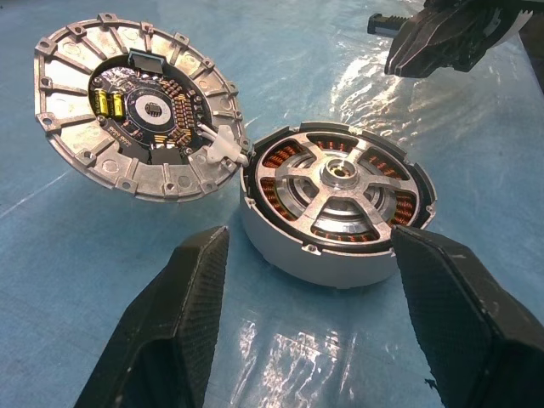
### How much is the distance from the point at (21, 135) to the point at (197, 316)?
1. 102.5 cm
2. 47.0 cm
3. 21.6 cm
3.

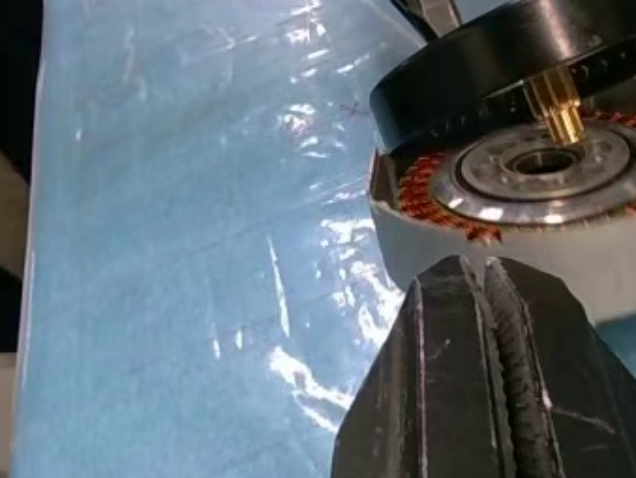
### How much is the distance from the brass shaft @ (552, 100) to the motor housing @ (623, 268)?
1. 2.8 cm
2. 4.7 cm
2.

